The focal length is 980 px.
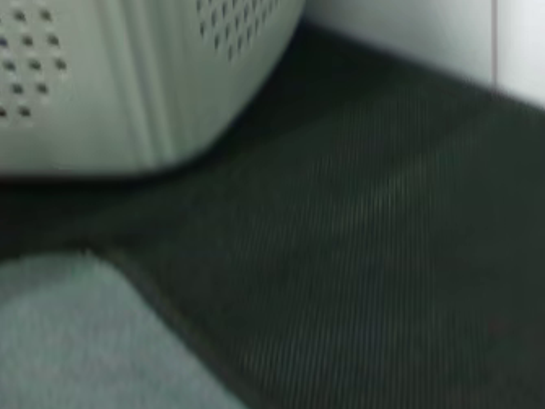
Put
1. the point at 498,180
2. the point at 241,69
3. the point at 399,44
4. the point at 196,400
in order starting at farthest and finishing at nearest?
1. the point at 399,44
2. the point at 241,69
3. the point at 498,180
4. the point at 196,400

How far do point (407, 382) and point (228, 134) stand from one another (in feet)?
0.57

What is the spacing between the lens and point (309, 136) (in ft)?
1.38

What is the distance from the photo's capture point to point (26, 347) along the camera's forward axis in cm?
33.1

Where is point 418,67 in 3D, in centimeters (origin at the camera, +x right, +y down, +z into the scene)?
(7.0, -6.6, 46.9)

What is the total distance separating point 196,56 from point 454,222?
0.12m

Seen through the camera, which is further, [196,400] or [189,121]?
[189,121]

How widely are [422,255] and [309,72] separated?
160 millimetres

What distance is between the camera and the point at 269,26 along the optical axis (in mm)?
464

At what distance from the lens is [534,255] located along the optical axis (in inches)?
13.17

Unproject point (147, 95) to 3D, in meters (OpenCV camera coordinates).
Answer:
(-0.048, -0.042, 0.382)

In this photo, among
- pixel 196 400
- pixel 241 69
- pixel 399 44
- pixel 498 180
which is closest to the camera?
pixel 196 400

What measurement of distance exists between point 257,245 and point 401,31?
0.692 feet

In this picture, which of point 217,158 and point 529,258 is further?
point 217,158

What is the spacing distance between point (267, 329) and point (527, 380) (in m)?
0.08

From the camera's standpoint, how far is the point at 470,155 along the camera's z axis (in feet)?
1.29

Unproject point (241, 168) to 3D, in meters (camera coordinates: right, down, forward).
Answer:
(-0.013, -0.015, 0.405)

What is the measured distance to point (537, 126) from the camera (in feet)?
1.34

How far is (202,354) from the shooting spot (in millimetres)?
314

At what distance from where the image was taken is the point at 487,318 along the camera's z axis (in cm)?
31.0

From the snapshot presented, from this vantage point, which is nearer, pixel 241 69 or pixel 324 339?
pixel 324 339

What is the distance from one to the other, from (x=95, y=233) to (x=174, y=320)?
0.218 ft

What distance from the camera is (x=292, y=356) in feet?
1.00
